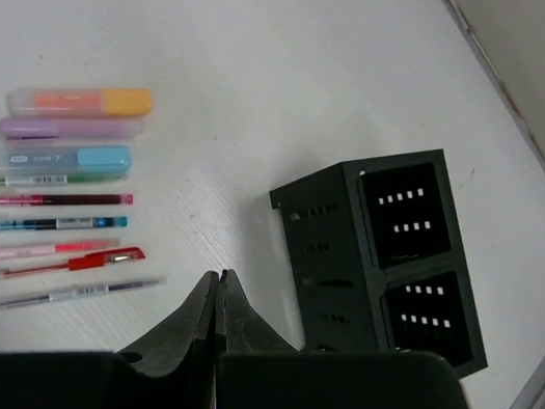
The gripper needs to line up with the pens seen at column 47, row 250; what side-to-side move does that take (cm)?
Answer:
left by 15.3 centimetres
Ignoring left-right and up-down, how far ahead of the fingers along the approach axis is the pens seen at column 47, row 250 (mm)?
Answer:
125 millimetres
